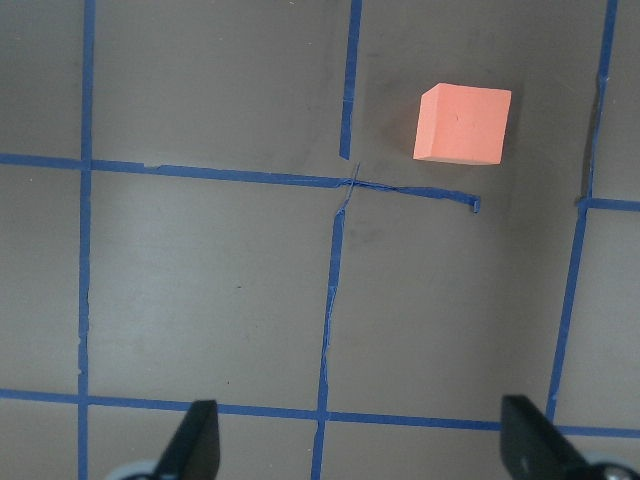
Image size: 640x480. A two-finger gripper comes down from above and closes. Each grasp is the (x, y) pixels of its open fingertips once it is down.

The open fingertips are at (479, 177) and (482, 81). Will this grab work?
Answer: Yes

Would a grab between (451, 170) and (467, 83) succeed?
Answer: Yes

